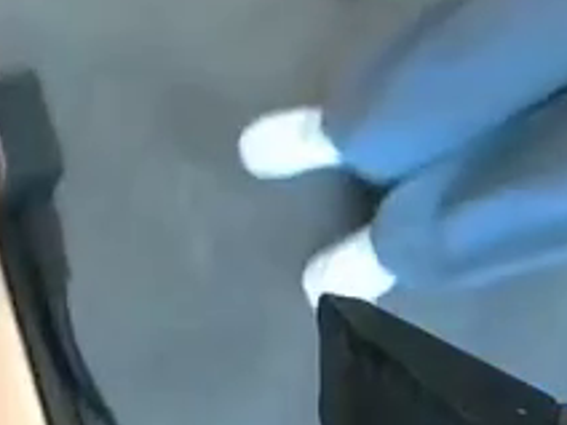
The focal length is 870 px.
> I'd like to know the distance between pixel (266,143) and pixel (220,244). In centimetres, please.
approx. 17.5 cm
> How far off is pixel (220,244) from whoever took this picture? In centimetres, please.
approx. 136.9 cm
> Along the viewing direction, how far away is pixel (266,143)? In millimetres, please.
approx. 1391 mm
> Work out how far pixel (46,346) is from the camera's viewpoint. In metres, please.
approx. 0.359 m
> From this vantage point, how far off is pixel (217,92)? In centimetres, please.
approx. 144.5 cm
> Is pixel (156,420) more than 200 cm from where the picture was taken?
no
